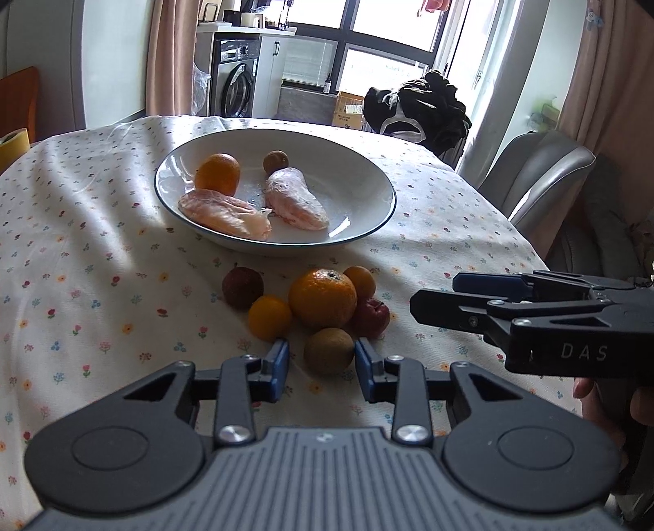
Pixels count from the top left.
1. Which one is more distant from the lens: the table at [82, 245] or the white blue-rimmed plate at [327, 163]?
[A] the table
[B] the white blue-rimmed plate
[B]
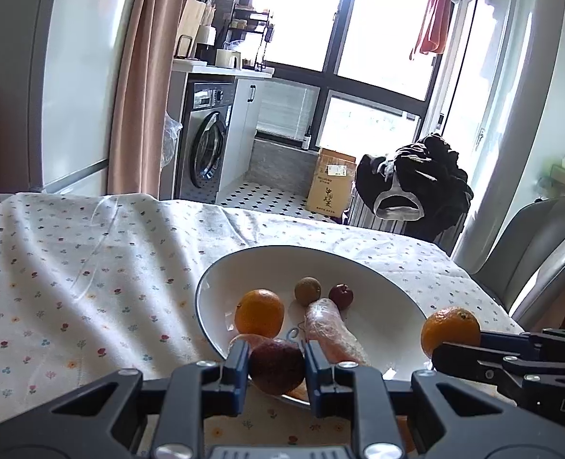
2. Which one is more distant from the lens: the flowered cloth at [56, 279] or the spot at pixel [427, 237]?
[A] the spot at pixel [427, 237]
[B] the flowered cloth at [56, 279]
[A]
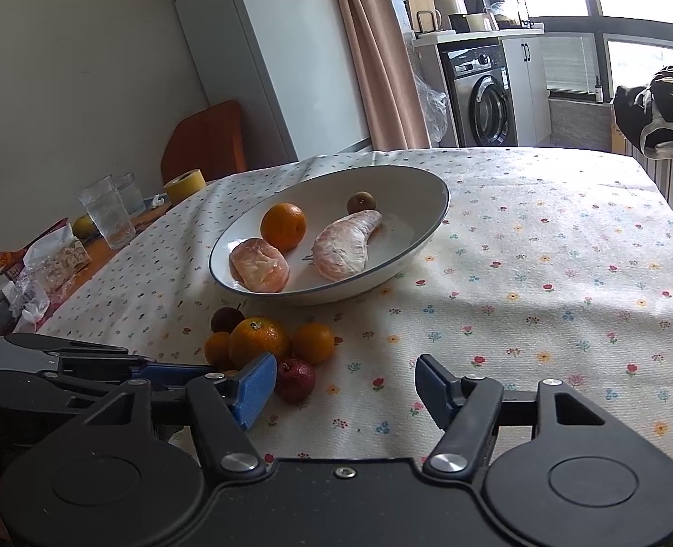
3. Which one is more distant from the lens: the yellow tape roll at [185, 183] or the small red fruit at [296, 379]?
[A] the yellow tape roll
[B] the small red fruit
[A]
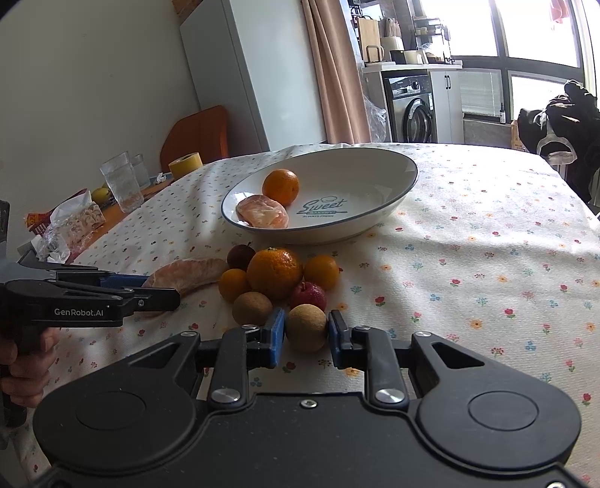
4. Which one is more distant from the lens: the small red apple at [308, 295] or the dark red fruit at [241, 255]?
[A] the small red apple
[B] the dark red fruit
[B]
